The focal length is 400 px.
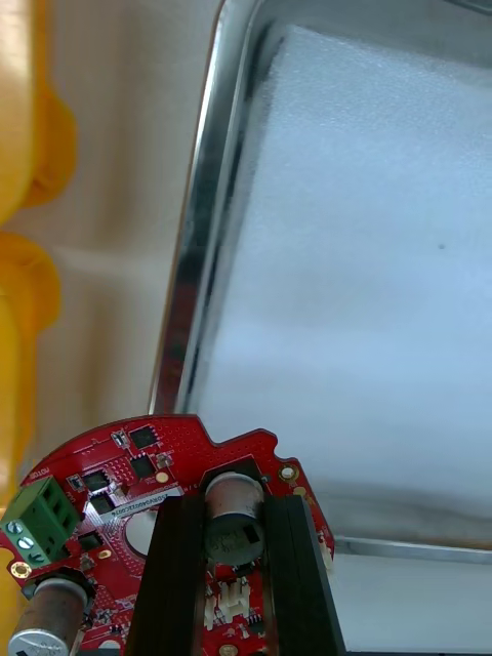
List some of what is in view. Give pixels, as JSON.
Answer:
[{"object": "board", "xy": [124, 492]}]

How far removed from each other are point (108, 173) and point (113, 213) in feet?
0.055

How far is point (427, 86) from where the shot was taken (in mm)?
170

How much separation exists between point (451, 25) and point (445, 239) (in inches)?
3.41

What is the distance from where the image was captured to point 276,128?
169 mm

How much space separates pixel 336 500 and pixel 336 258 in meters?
0.145

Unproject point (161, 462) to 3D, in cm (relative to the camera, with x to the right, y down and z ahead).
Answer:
(-2.0, 3.9, 10.9)

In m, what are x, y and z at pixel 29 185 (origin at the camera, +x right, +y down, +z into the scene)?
(-0.057, -0.036, 0.110)

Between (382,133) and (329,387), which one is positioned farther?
(329,387)

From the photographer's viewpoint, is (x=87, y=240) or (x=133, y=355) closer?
(x=87, y=240)

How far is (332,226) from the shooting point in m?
0.185

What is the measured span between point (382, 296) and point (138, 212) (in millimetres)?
123

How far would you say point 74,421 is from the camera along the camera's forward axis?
21.2cm

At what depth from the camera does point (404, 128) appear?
17.4 centimetres

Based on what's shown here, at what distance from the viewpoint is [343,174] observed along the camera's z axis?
0.585 feet

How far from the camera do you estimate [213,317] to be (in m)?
0.194

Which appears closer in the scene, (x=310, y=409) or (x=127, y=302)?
(x=127, y=302)

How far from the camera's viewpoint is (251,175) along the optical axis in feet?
0.572
